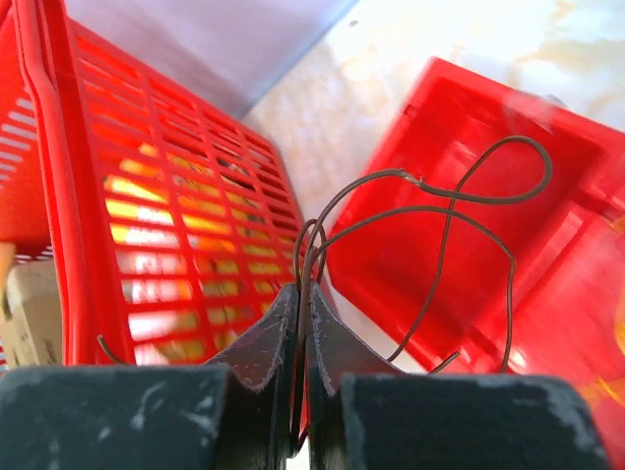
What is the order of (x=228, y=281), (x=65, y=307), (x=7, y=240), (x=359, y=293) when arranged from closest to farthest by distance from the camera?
(x=65, y=307)
(x=228, y=281)
(x=359, y=293)
(x=7, y=240)

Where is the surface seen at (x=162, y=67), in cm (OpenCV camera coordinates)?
(-14.4, -16.0, 38.0)

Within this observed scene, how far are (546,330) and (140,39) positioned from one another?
1.251ft

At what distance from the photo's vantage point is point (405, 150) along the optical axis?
0.27 meters

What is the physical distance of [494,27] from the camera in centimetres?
29.8

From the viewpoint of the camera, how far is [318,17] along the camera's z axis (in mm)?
381

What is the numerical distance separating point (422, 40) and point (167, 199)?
0.817ft

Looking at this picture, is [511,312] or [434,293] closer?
[511,312]

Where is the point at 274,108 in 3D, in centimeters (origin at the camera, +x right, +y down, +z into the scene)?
(-4.0, -13.4, 42.3)

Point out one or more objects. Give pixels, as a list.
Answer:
- dark cable (447,208)

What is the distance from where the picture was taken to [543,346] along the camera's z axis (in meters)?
0.23

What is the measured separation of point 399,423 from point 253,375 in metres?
0.04

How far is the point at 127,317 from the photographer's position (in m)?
0.17

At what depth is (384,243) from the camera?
0.32 meters

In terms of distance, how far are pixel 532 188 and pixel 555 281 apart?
9.6 centimetres

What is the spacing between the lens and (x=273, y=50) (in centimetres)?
40.1

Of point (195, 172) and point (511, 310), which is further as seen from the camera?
point (195, 172)

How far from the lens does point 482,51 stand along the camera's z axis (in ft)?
0.99
